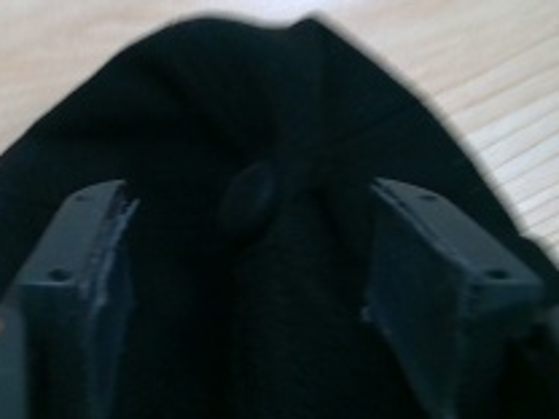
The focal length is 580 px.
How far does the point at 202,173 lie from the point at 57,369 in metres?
0.11

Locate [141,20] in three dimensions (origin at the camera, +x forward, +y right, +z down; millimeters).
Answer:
(256, -63, -86)

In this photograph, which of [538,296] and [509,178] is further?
[509,178]

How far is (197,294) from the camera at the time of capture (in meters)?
0.17

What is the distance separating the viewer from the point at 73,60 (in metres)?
0.24

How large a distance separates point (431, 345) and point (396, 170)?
3.52 inches

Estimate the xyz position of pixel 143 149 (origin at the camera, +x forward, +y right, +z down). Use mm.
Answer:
(174, -42, -18)

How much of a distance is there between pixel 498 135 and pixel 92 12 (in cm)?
18.2

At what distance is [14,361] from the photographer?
0.190 feet

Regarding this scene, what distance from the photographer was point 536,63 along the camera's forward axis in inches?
10.61

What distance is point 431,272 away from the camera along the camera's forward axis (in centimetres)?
8.3

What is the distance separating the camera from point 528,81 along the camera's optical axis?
10.39 inches

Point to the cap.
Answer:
(251, 275)

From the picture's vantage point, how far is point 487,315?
0.07 m

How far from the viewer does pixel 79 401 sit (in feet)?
0.23

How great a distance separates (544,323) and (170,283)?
0.366 feet

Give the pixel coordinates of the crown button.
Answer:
(245, 197)

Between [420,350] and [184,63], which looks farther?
[184,63]

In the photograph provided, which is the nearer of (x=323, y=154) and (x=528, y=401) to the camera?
(x=528, y=401)
